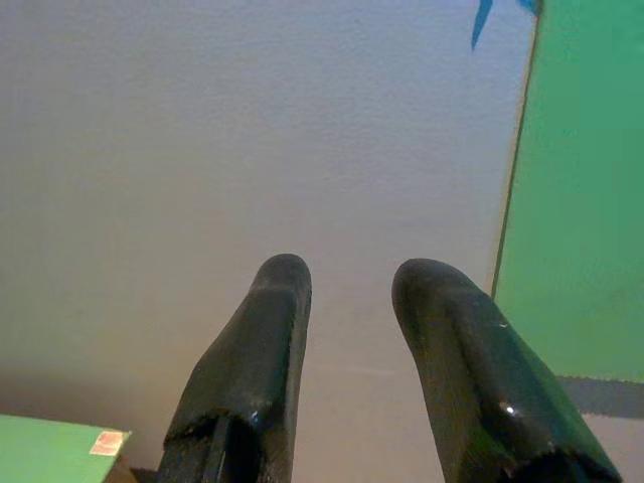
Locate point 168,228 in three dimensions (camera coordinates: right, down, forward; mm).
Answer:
(-136, -10, 354)

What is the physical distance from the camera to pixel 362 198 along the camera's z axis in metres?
0.315

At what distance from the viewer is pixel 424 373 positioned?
86 mm

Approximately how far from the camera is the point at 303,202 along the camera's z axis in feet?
1.059

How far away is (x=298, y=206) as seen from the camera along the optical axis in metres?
0.325

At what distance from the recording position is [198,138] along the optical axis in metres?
0.307

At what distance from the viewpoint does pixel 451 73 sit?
263mm

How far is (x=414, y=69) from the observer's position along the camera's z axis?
0.266 m

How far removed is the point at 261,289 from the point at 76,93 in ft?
0.992

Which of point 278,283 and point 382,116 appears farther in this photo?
point 382,116

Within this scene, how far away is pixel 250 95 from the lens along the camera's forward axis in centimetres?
28.7

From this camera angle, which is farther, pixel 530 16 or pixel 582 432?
pixel 530 16

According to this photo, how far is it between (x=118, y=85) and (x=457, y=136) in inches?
9.57

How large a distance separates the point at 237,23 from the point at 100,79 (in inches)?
4.40

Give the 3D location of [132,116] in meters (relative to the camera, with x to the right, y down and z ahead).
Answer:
(-0.144, -0.093, 0.304)

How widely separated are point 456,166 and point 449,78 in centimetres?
5.9

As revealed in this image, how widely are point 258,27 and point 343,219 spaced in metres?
0.148

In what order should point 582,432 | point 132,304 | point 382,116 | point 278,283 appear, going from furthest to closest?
point 132,304
point 382,116
point 278,283
point 582,432

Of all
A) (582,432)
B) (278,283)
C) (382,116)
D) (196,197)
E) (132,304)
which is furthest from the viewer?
(132,304)

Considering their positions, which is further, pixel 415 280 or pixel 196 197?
pixel 196 197

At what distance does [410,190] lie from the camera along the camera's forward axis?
0.306 metres

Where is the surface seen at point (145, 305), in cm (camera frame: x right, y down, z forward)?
(-17.8, 6.4, 40.5)

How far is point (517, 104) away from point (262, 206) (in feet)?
0.644
